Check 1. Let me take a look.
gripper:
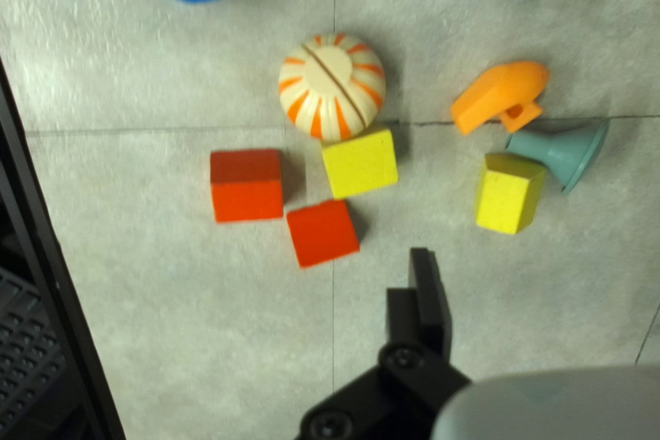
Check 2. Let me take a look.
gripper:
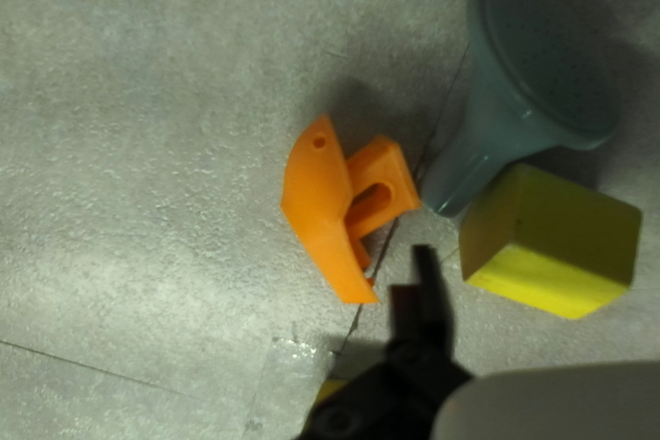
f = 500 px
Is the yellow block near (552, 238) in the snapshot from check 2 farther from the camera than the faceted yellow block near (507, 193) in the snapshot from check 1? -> no
